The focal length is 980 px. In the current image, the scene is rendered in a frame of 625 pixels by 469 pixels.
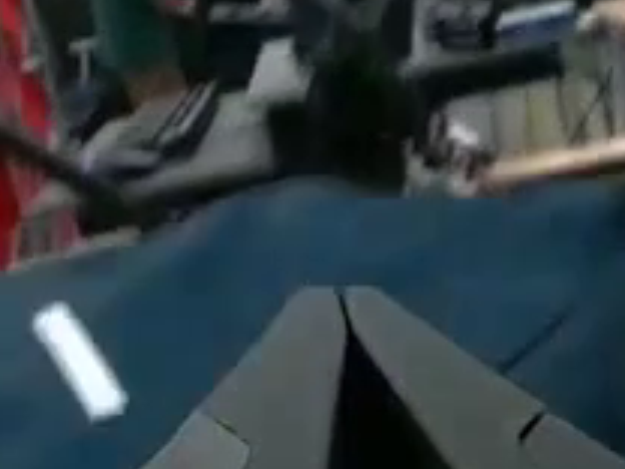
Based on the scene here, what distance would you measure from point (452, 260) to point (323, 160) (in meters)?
0.406

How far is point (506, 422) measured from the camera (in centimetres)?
7.4

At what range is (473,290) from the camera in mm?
333

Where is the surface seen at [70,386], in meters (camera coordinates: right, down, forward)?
(-0.091, 0.057, 0.368)

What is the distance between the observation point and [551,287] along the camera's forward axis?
1.028 ft

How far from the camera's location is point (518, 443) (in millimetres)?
71

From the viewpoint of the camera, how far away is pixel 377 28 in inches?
21.57

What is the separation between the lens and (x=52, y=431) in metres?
0.348

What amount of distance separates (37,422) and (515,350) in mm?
172

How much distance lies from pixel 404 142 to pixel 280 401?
0.685 meters

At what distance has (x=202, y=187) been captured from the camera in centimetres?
133.1

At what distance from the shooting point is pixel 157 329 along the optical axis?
0.394 meters

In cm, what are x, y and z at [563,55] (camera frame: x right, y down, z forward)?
(34.7, -25.0, 136.7)

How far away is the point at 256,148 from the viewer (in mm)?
1396

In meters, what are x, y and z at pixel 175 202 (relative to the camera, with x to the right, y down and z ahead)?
(-0.190, -0.045, 1.339)
